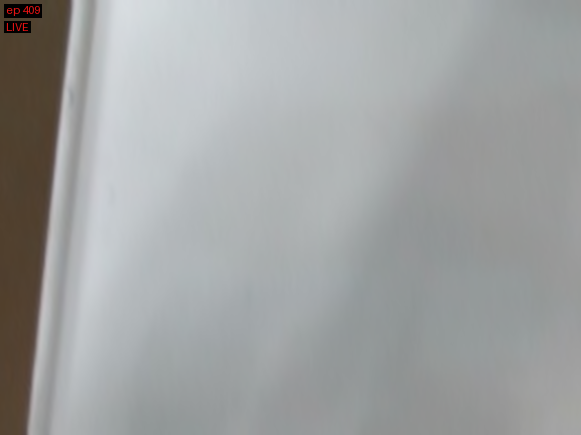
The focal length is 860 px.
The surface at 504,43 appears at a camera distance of 17 centimetres.
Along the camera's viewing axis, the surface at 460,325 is 17 centimetres out.
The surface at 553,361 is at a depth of 17 centimetres.
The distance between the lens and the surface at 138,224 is 16 centimetres.
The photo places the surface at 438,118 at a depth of 17 centimetres.
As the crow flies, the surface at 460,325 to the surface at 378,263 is 2 centimetres.
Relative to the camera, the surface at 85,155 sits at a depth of 16 centimetres.
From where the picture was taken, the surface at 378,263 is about 17 centimetres away.
